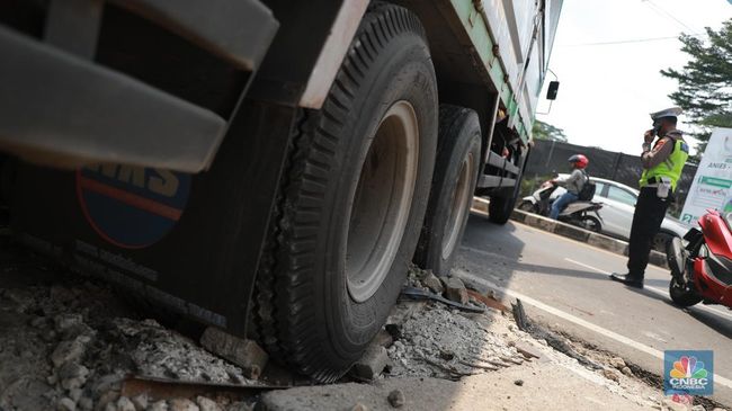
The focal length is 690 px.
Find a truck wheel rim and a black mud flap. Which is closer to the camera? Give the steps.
Truck wheel rim: pixel (382, 202), depth ≈ 213.2 cm
Black mud flap: pixel (164, 221), depth ≈ 156.4 cm
Depths: 156.4 < 213.2
Closer to the camera: black mud flap
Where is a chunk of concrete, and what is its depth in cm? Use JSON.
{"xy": [235, 350], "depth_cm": 172.8}
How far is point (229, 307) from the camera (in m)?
1.557
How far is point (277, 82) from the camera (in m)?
1.406
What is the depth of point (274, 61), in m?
1.405
